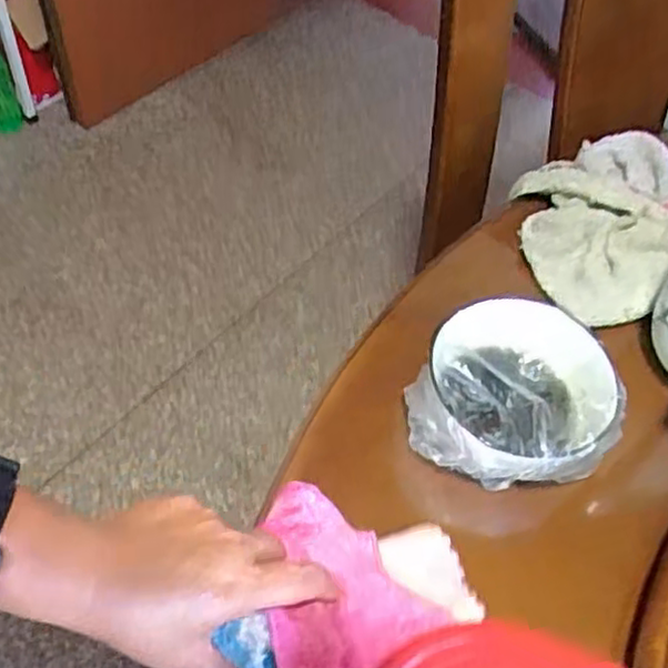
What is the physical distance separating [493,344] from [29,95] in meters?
1.539

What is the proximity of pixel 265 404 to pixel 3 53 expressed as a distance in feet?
3.067

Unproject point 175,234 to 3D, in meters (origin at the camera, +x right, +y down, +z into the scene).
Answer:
(-0.390, -0.244, 1.868)

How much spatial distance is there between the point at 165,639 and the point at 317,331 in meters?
1.167

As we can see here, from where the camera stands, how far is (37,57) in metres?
1.703

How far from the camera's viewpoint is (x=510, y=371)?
20.43 inches

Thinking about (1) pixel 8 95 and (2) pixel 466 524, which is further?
(1) pixel 8 95

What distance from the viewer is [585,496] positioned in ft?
2.095

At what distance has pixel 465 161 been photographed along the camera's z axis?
37.84 inches

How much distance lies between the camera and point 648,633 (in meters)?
0.459

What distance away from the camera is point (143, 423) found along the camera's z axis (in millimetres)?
1344

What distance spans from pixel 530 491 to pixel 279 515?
17.8 centimetres

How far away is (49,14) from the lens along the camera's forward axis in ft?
5.376

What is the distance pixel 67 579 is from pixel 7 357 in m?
1.142

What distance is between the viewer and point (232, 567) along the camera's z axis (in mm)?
383

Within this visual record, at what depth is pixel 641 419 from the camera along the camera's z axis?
61.1 cm

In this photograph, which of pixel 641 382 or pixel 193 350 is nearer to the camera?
pixel 641 382

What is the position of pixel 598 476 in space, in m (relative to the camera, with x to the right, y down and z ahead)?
(0.214, 0.116, 0.635)

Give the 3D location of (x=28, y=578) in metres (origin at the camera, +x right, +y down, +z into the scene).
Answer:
(-0.137, 0.110, 0.329)

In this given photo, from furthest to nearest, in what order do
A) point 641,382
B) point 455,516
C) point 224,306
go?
point 224,306, point 641,382, point 455,516

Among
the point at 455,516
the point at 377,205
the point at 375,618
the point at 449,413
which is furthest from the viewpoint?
the point at 377,205

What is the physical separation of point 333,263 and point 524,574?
115.3 cm

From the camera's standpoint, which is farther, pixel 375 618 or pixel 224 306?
pixel 224 306
